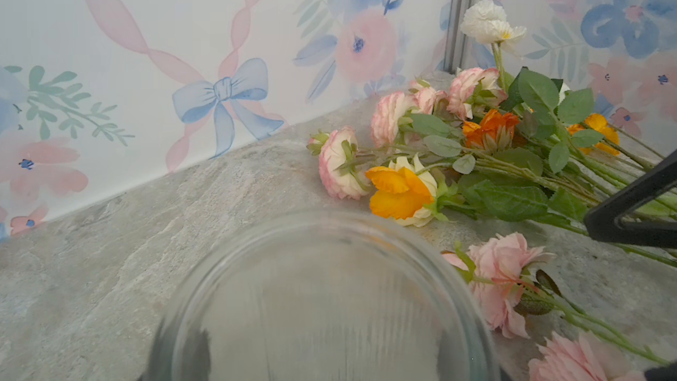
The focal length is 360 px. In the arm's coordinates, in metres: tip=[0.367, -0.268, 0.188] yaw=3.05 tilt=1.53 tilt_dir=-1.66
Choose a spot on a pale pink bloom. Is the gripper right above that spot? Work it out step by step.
Pale pink bloom: at (344, 185)
Spot straight below the gripper: (317, 351)
Error right in the picture ≈ 0.021 m
Error up in the picture ≈ 0.269 m
Picture right, in the arm's axes = (cos(yaw), sin(yaw)) = (cos(3.05), sin(3.05)) = (-0.996, 0.091)
Picture up, in the arm's axes = (-sin(yaw), cos(yaw)) = (-0.091, -0.996)
Move = error right × picture right + error up × picture up = 0.021 × (-0.996, 0.091) + 0.269 × (-0.091, -0.996) = (-0.045, -0.266) m
Target = tip + move = (0.367, -0.268) + (-0.045, -0.266) = (0.322, -0.534) m
Length of the move = √((-0.045)² + (-0.266)²) = 0.270 m
Lined up (within 0.02 m)? 0.270 ≥ 0.02, so no
